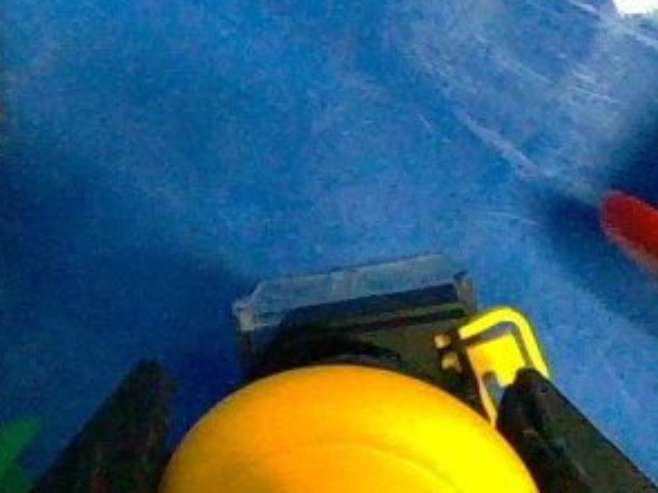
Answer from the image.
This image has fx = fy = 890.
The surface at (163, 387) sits 4in from the camera.
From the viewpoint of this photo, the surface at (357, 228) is 6in away.
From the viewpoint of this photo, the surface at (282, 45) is 6in away.
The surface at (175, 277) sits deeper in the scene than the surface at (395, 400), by 3in.
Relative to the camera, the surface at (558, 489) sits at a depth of 3in.
